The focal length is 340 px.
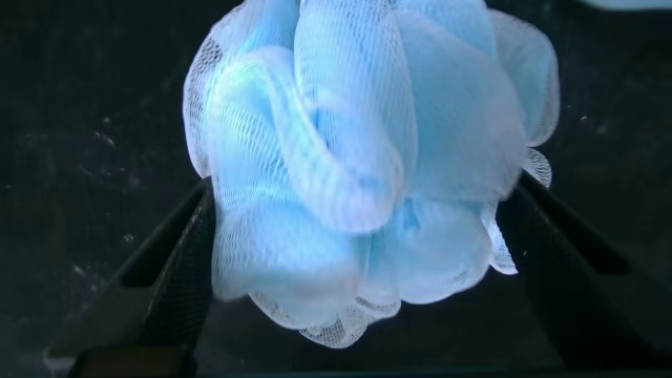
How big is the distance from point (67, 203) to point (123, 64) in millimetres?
88

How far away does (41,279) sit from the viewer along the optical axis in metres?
0.210

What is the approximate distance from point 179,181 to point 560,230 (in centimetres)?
17.6

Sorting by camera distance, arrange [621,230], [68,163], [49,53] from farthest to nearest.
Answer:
1. [621,230]
2. [68,163]
3. [49,53]

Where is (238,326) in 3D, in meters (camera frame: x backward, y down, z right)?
(-0.231, 0.095, -0.062)

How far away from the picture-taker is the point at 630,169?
0.197m

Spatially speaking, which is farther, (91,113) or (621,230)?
(621,230)

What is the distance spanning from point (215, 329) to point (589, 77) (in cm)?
26.9

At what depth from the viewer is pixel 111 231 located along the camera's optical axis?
0.199 m

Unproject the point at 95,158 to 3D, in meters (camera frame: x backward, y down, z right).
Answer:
(-0.180, -0.016, -0.126)

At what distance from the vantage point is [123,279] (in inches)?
2.93

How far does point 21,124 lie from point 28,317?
137mm

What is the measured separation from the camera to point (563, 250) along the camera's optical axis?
0.080 metres

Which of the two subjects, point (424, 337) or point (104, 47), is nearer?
point (104, 47)

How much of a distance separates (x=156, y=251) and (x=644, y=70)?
0.235m

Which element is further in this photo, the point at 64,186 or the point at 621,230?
the point at 621,230

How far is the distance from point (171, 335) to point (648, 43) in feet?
0.781

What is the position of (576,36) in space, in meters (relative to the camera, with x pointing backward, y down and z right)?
(-0.164, -0.074, 0.121)

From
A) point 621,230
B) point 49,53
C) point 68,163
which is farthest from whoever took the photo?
point 621,230

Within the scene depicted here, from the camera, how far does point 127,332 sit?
6.4 centimetres

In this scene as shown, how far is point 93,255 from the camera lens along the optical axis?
20.5cm

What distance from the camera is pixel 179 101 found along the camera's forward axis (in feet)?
0.557

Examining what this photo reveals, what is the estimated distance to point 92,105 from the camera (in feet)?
0.552
